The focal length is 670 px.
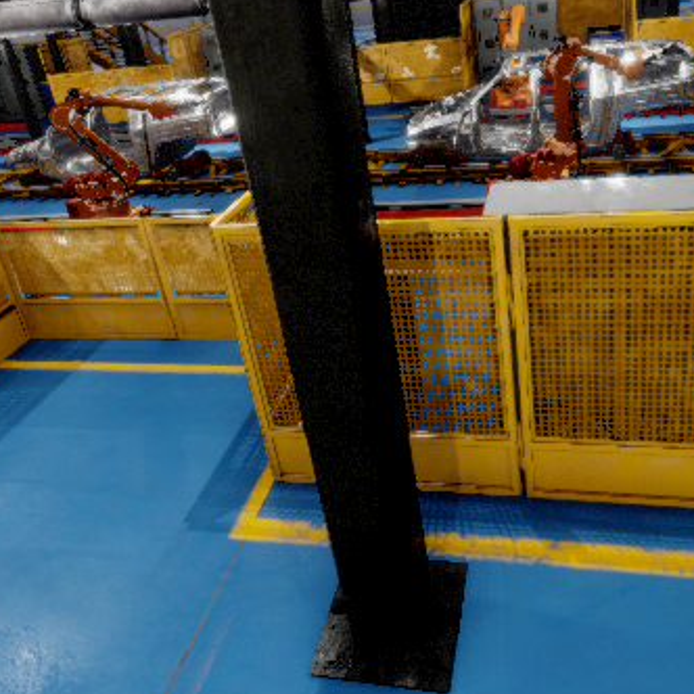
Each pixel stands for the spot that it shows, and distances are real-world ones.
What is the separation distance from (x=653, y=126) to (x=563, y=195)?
9.38 metres

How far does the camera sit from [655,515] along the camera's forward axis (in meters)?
4.78

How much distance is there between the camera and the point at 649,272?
3895 mm

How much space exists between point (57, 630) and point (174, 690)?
104 centimetres

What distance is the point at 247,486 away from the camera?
5808 mm

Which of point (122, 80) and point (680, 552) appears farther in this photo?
point (122, 80)

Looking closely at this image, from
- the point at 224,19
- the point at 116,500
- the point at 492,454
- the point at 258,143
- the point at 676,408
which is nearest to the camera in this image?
the point at 224,19

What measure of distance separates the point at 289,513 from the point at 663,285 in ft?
10.6

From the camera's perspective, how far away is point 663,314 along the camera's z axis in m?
4.02

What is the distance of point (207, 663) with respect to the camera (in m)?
4.60

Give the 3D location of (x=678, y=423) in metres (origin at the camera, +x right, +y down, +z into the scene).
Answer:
(2.23, 0.49, 4.45)

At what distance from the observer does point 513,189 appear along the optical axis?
14.6 feet

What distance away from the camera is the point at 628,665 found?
4.03 metres

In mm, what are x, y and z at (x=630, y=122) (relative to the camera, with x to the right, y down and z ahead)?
(5641, -4460, 12243)

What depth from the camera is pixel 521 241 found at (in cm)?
401

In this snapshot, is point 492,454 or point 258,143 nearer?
point 258,143

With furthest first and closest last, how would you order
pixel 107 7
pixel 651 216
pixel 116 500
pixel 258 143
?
pixel 107 7, pixel 116 500, pixel 651 216, pixel 258 143

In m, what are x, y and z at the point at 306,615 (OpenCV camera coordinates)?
(-0.23, 1.66, 4.73)

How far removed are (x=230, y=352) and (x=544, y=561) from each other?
4.11m

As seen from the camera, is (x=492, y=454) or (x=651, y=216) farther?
(x=492, y=454)

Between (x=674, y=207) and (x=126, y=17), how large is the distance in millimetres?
8220

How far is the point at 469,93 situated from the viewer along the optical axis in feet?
36.1

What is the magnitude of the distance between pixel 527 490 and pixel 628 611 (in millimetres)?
1058
